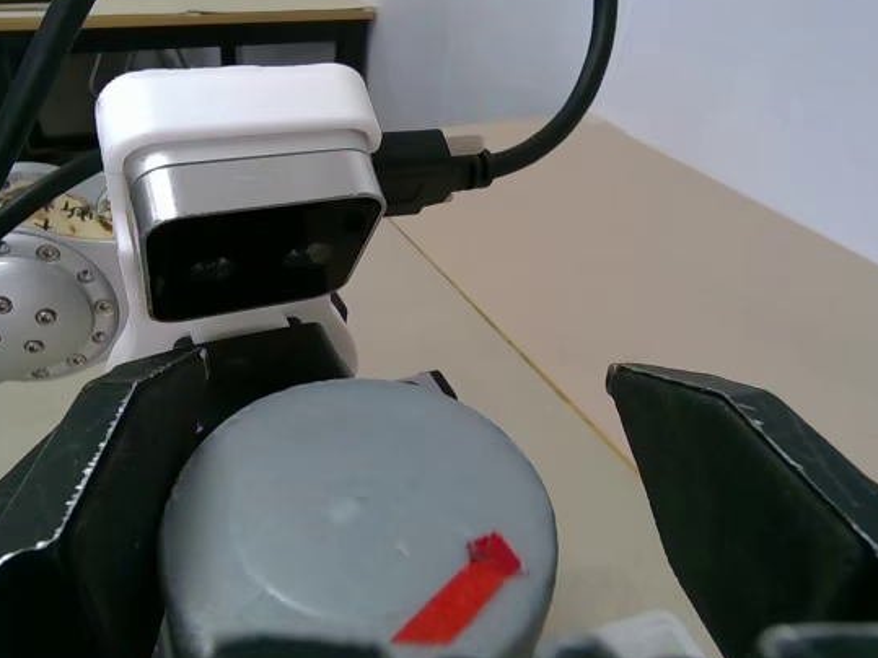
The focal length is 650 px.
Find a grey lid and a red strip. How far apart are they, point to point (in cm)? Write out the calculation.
Grey lid: pixel (324, 513), depth ≈ 7.7 cm
Red strip: pixel (450, 611), depth ≈ 6.8 cm
Gap across the image ≈ 1.6 cm
Depth gap = 7.7 − 6.8 = 0.9 cm
Distance = √(gap across the image² + depth gap²) = √(1.6² + 0.9²) = 1.8 cm
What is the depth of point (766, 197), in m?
0.649
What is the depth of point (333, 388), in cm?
9.4
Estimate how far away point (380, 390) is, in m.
0.094
